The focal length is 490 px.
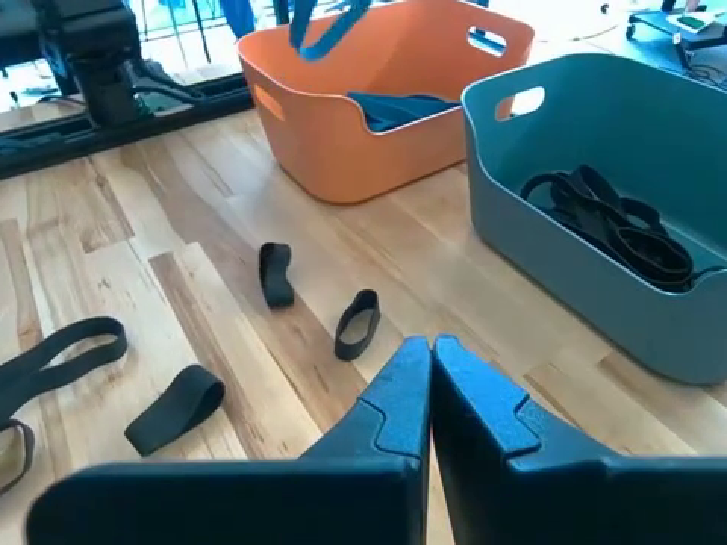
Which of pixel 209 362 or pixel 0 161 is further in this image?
pixel 0 161

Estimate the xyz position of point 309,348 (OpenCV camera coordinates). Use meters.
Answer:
(-0.038, 0.054, 0.353)

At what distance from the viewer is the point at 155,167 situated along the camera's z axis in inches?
21.36

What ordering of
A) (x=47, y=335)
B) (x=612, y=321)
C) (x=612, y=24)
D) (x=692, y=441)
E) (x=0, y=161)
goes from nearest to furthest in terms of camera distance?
1. (x=692, y=441)
2. (x=612, y=321)
3. (x=47, y=335)
4. (x=0, y=161)
5. (x=612, y=24)

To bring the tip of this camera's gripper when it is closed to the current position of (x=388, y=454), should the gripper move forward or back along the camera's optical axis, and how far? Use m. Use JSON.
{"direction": "back", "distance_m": 0.050}

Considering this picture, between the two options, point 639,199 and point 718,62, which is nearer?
point 639,199

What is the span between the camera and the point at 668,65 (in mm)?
2779

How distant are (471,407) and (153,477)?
47 mm

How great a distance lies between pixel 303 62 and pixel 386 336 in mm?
352

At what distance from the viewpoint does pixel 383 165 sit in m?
0.453

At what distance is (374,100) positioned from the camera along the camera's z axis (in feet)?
1.684

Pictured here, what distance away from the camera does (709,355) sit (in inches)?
11.09

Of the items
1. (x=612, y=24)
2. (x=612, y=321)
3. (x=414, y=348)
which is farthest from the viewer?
(x=612, y=24)

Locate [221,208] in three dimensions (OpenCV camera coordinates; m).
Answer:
(-0.137, -0.062, 0.483)

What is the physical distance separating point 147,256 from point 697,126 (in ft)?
1.555

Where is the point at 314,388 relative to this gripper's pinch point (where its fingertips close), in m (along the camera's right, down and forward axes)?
(-0.048, 0.058, 0.220)

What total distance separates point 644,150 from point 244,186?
0.383m

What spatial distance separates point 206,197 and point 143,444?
27.3 centimetres

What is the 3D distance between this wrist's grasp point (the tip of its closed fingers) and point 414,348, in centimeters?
1.5

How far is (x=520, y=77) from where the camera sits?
411 millimetres

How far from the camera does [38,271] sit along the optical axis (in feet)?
1.391

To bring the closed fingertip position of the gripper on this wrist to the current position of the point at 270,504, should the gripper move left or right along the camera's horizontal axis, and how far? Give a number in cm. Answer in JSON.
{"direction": "left", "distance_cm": 2.3}

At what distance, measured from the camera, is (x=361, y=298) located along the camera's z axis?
14.36 inches

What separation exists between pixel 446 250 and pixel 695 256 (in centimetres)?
20.7

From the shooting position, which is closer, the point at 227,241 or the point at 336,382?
the point at 336,382

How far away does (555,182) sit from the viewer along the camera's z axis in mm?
423

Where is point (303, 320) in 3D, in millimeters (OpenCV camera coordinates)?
(-45, 36, 373)
